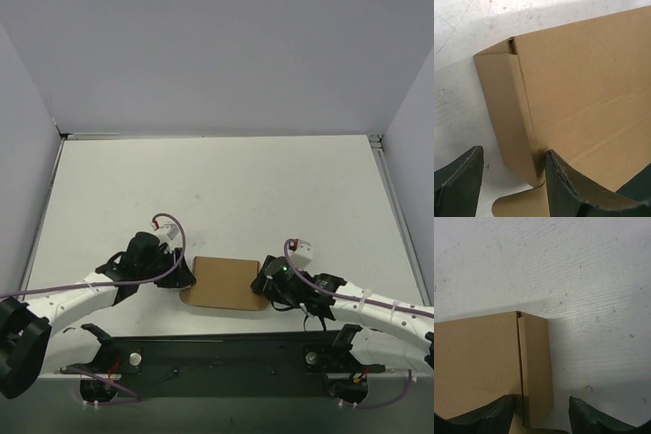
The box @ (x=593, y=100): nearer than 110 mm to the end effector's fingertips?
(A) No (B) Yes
(B) Yes
